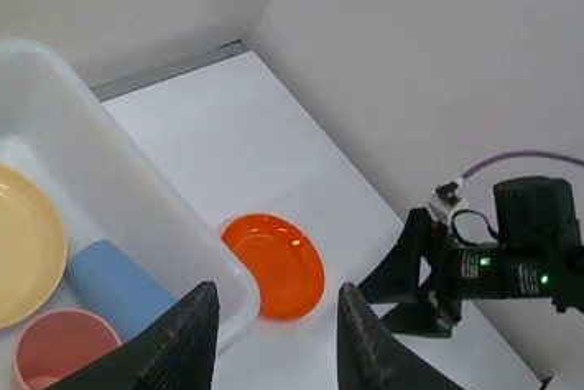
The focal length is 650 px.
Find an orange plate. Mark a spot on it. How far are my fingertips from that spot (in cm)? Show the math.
Where the fingertips would meet: at (273, 289), depth ≈ 14.9 cm
Orange plate: at (275, 250), depth ≈ 85.5 cm
Ahead = object depth - fingertip depth = 85.5 - 14.9 = 70.6 cm
Right of the fingertips ≈ -2.6 cm
Down from the fingertips ≈ 2.9 cm
Straight-line distance = √(ahead² + right² + down²) = √(70.6² + (-2.6)² + 2.9²) = 70.7 cm
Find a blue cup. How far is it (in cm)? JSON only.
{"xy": [107, 280], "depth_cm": 65.4}
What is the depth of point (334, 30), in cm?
98.0
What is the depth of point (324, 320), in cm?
84.2
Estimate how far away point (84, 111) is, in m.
0.690
